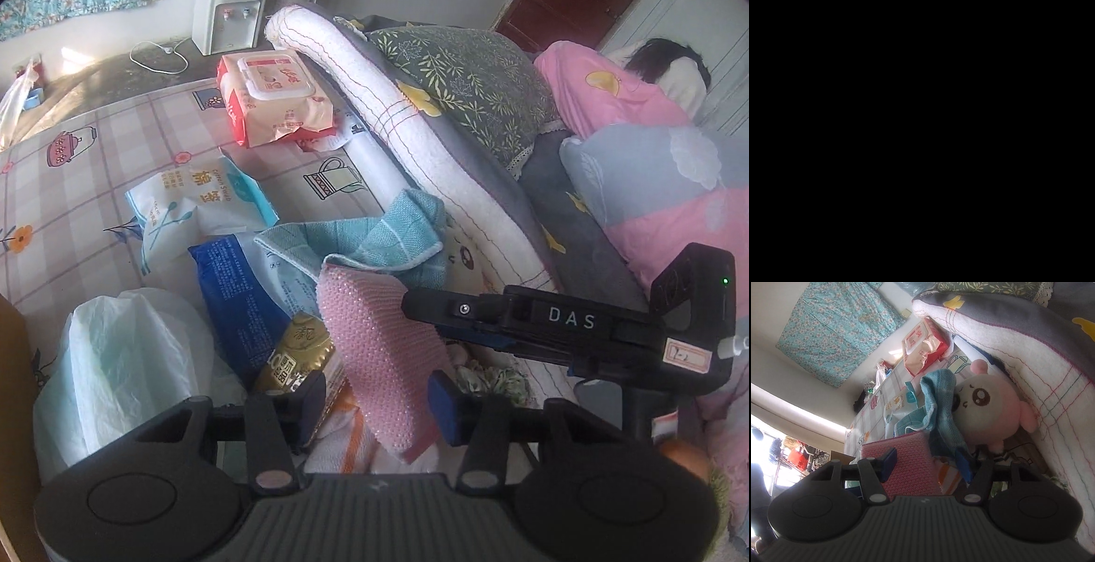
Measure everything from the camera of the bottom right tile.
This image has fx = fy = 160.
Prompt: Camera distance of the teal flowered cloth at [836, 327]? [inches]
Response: 54.6 inches.

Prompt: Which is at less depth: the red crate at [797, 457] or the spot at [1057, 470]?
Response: The spot at [1057, 470].

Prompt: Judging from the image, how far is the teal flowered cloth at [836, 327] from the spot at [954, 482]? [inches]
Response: 74.1 inches.

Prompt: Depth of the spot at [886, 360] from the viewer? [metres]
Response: 1.872 metres.

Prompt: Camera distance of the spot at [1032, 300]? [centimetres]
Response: 17.1 centimetres.

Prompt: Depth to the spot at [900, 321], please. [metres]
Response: 1.553 metres.

